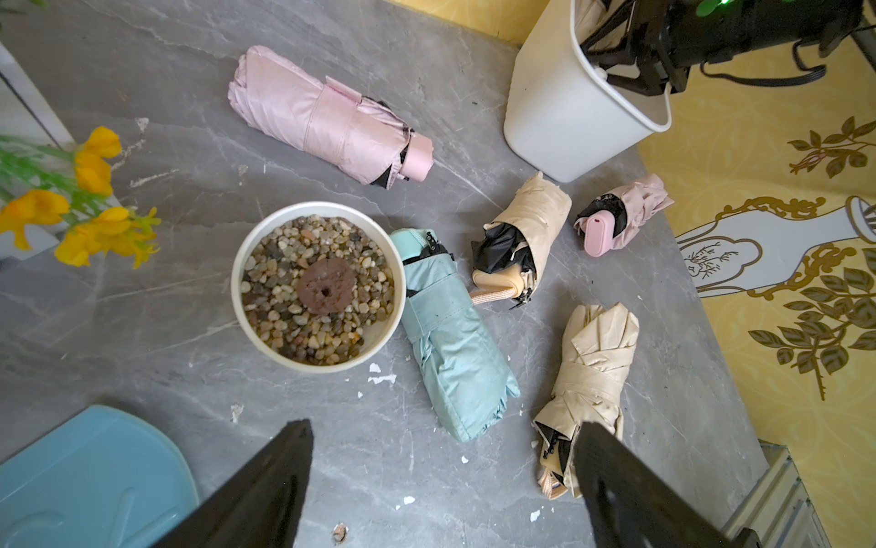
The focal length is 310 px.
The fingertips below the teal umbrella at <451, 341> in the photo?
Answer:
Yes.
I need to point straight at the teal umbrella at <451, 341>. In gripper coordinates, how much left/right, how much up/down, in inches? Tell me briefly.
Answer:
Move 0.3 inches right and 2.7 inches down.
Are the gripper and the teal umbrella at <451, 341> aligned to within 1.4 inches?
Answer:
no
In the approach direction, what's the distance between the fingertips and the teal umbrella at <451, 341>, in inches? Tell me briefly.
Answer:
4.9 inches forward.
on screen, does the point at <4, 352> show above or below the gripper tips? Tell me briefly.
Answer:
The point at <4, 352> appears above the gripper tips in the photo.
